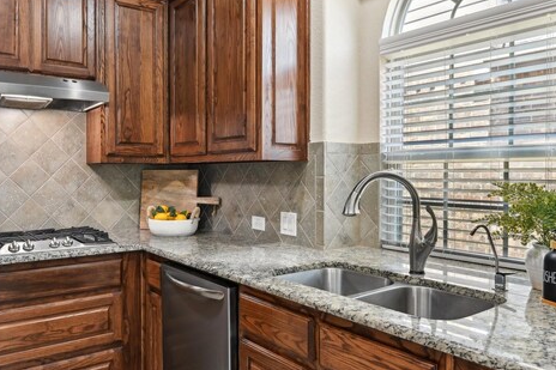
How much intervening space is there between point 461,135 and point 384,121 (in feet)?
1.32

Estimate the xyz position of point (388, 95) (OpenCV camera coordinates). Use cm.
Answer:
(55, -45, 239)

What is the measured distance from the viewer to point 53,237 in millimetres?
2441

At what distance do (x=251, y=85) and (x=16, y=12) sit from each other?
132 centimetres

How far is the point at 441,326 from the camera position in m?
1.27

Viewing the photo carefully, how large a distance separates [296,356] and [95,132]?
1855 mm

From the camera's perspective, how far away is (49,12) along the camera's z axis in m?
2.44

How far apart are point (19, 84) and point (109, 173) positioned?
0.91m

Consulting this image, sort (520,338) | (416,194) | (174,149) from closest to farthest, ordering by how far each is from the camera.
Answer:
1. (520,338)
2. (416,194)
3. (174,149)

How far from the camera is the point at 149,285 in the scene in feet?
7.94

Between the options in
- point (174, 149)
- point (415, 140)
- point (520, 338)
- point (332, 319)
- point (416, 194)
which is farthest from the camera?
point (174, 149)

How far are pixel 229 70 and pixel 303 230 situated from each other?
0.91 m

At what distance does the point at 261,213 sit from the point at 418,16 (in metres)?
1.32

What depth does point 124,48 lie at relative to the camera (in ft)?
8.90

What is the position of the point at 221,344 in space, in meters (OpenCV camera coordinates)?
(-0.23, 0.64, 1.90)

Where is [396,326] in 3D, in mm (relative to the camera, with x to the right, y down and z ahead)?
(307, 371, 1276)

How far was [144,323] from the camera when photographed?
245 cm

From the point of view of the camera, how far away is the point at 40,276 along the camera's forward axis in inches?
84.6

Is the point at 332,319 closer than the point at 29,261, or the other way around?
the point at 332,319

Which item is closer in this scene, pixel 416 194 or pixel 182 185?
pixel 416 194

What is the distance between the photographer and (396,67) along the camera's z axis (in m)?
2.37

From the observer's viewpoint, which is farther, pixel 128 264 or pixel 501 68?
pixel 128 264

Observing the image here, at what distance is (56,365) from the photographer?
2.22 meters
